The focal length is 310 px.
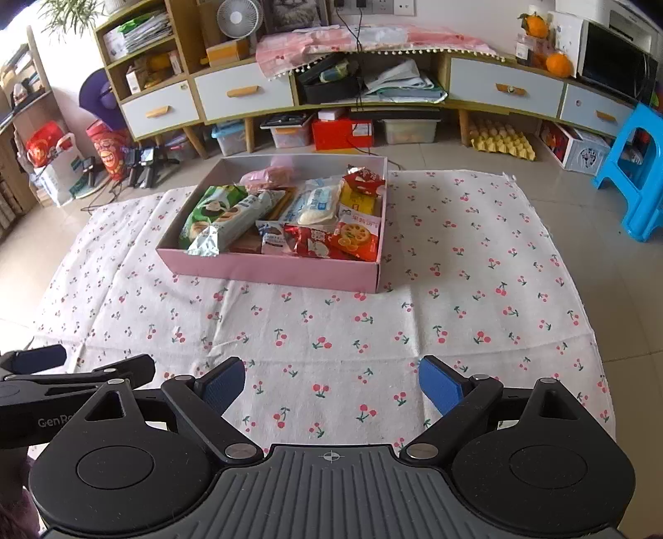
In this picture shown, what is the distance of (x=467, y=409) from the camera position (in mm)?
71

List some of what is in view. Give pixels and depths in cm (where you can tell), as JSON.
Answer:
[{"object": "red box", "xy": [342, 133], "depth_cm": 103.9}, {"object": "long low cabinet", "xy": [249, 95], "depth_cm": 93.5}, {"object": "blue plastic stool", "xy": [638, 166]}]

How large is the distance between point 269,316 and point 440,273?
18.1cm

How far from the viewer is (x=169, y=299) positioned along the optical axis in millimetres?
319

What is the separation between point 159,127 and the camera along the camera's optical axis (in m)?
1.023

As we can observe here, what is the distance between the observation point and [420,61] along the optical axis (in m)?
0.893

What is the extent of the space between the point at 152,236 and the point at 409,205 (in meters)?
0.367

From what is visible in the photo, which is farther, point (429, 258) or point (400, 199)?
point (400, 199)

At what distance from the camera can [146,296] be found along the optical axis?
328mm

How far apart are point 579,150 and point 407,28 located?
2.703ft

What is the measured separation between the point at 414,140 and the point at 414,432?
1.117m

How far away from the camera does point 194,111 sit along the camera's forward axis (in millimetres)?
977

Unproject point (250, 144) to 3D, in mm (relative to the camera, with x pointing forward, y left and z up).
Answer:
(1133, 332, 575)

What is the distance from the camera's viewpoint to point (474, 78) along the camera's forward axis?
2.615ft

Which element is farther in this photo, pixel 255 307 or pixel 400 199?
pixel 400 199

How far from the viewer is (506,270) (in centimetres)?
30.2

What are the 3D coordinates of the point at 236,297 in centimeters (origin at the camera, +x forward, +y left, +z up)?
(31.4, 10.1, -1.2)

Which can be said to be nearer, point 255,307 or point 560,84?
point 255,307
